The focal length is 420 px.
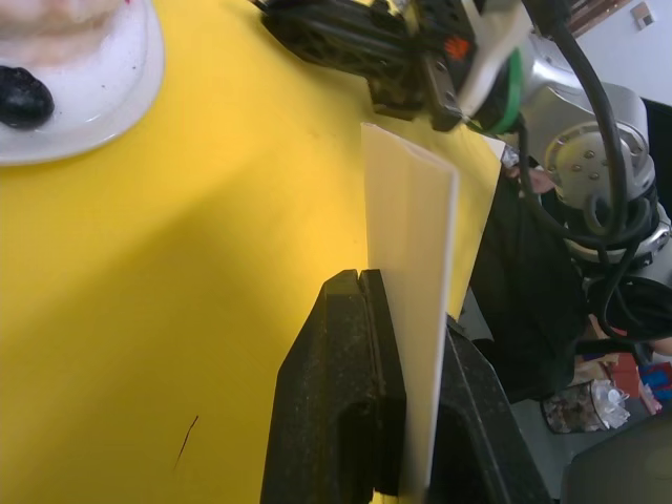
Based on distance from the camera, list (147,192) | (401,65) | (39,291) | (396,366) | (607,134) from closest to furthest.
1. (396,366)
2. (39,291)
3. (147,192)
4. (607,134)
5. (401,65)

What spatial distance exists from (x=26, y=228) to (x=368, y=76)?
0.171 metres

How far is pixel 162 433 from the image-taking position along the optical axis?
103mm

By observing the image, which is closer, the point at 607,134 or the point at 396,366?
the point at 396,366

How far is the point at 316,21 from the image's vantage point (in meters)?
0.186

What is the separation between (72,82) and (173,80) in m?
0.048

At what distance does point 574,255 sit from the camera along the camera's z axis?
0.943 ft

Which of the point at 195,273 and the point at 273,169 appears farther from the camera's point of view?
the point at 273,169

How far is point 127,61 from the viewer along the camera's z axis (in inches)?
4.73

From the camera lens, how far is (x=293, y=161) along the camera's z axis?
182mm

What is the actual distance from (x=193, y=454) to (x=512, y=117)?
0.222m

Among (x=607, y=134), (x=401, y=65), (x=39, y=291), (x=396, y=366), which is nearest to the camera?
(x=396, y=366)

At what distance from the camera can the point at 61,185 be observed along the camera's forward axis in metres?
0.109

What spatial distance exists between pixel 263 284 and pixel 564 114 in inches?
7.70

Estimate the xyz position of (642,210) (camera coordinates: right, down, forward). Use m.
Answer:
(0.176, -0.023, 0.239)

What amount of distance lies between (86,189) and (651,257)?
12.42 inches

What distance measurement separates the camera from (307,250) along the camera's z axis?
168mm

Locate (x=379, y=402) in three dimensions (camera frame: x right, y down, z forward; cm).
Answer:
(0.6, 2.2, 5.9)

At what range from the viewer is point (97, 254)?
0.108 m

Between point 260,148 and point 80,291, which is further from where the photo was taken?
point 260,148

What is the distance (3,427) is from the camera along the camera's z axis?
0.083 meters

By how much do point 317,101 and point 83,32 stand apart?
12.1 centimetres

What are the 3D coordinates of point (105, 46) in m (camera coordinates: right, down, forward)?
(-0.066, -0.057, 0.115)
